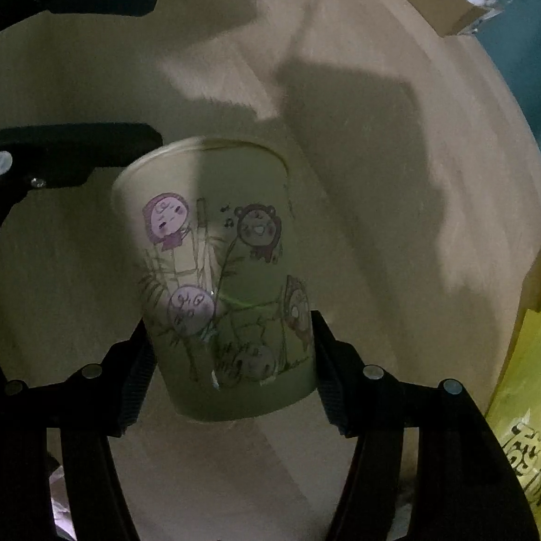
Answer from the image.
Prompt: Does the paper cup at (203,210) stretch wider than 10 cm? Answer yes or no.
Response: no

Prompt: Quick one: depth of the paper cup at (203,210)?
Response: Approximately 73 mm.

